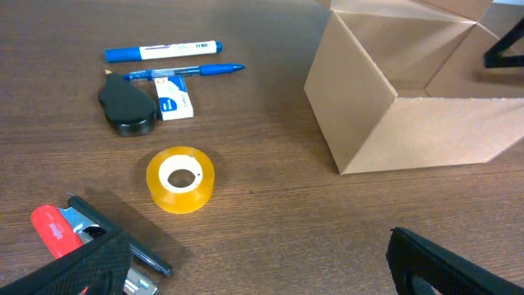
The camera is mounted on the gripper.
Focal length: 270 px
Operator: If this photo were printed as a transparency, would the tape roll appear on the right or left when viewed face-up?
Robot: Left.
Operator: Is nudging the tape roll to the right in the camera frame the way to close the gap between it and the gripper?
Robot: Yes.
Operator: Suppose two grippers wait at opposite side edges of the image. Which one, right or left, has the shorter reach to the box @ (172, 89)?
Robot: Left.
